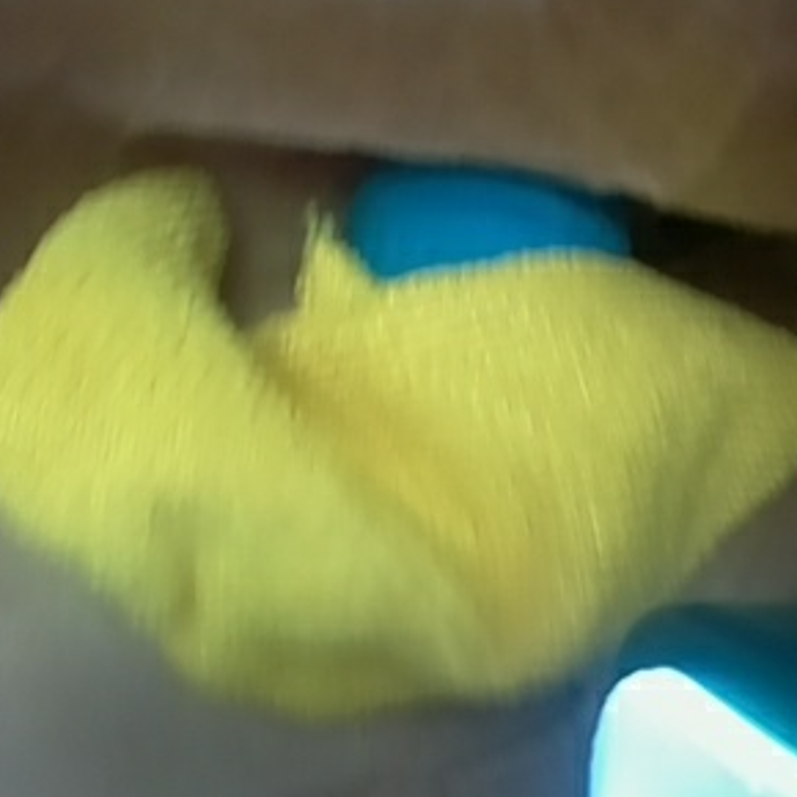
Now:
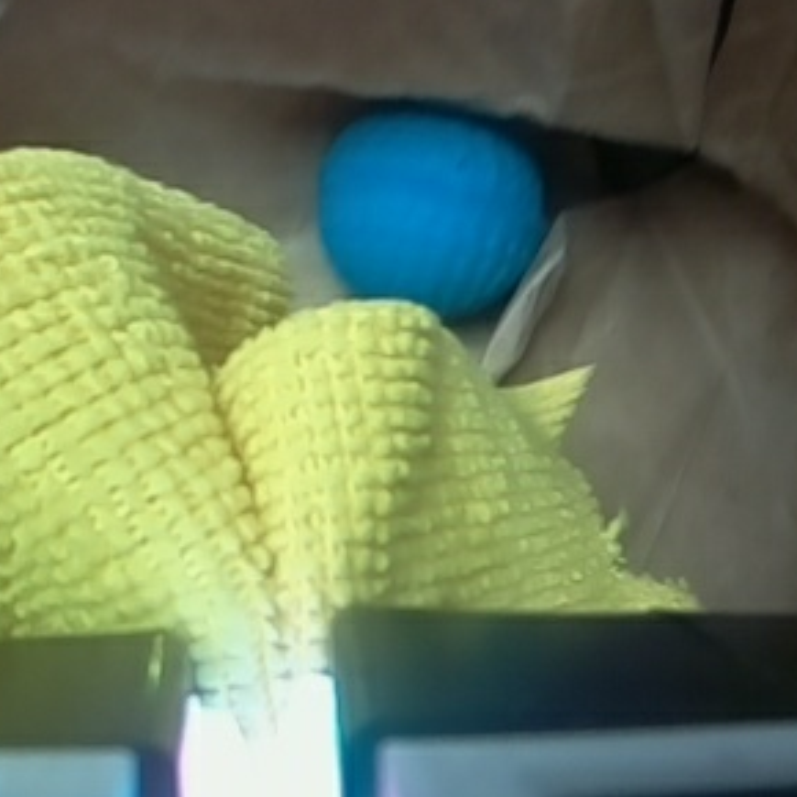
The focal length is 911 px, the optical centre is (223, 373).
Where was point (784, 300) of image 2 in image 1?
out of view
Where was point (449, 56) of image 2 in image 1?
[539, 116]
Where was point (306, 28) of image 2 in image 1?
[343, 74]
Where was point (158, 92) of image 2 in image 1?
[129, 143]
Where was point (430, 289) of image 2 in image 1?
hidden
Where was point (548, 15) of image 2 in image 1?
[715, 83]
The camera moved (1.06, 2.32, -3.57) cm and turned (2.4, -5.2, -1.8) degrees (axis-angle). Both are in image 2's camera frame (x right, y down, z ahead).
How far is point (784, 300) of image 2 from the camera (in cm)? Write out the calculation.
In image 1: out of view, so can't triangulate
Depth ≈ 16.3 cm
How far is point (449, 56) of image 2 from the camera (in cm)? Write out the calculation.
In image 1: (539, 116)
Lens distortion: small
With the camera's turn undone = (539, 116) rotated by (-2.4, 5.2, 1.8) degrees = (639, 160)
Parallax in x = 639 - 449 = 190 px
Pixels from centre = 639 - 223 = 416 px
Depth = (focal length × move right - pixels from centre × move ahead) / parallax = (911 × 1.06 - 416 × (-3.57)) / 190 = (965.66 - (-1485.12)) / 190 = 2450.78 / 190 = 12.9 cm
